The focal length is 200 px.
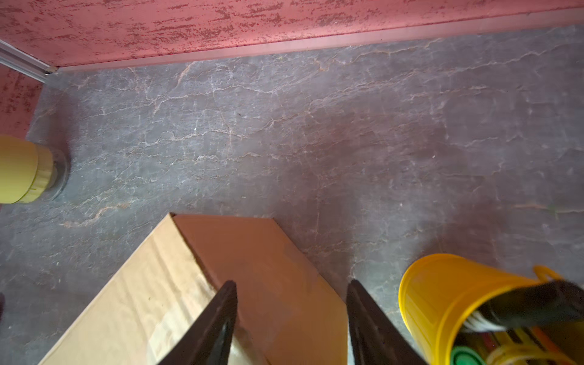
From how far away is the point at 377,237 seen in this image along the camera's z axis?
231 millimetres

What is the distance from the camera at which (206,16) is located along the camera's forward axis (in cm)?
31.3

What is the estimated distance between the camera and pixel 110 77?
42.6 centimetres

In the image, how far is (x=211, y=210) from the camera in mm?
299

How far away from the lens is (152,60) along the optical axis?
0.40 metres

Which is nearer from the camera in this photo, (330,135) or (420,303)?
(420,303)

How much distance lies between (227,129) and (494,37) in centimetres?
34.8

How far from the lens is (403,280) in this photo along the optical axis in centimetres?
21.4

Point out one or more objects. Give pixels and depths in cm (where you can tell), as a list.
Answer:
- yellow pen cup [442, 304]: 13.3 cm
- express box [253, 268]

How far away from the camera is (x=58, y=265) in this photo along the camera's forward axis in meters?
0.37

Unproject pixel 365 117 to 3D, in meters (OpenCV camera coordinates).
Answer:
(0.097, -0.070, 0.259)

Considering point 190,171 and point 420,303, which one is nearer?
point 420,303

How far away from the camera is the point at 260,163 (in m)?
0.29

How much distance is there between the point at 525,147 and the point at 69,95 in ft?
2.57

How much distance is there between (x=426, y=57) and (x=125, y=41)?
51.6 centimetres

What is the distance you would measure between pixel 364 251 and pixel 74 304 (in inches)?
18.37

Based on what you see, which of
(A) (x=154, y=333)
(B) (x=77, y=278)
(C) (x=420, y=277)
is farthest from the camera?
(B) (x=77, y=278)

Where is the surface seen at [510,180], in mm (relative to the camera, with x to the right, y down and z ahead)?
(224, 3, 206)
